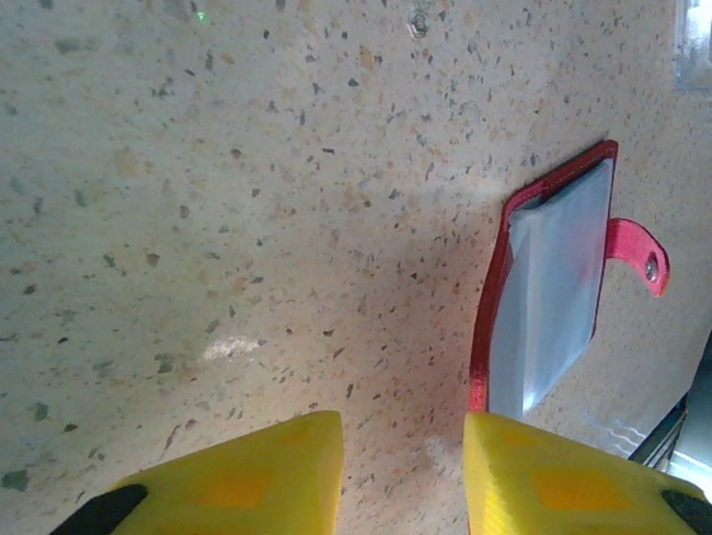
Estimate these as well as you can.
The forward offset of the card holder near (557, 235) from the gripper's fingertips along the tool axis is 9.2 cm.
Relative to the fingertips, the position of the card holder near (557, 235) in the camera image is higher.
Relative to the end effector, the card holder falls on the right.
